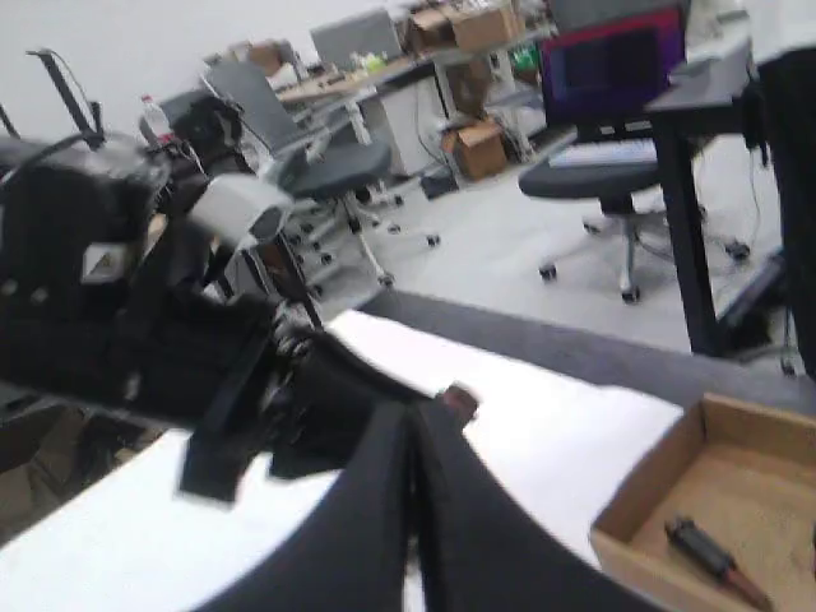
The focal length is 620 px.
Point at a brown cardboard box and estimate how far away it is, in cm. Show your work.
Position in the image: (486, 28)
Edges: (454, 35), (520, 18)
Apparent size = √((520 − 454)² + (35 − 18)²) = 68 px
Actual size ≈ 33.5 cm
Distance = focal length × actual size ÷ apparent size = 620 × 33.5 ÷ 68 = 305.4 cm
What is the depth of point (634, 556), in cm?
37.0
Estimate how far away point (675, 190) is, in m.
1.318
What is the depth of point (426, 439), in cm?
10.0
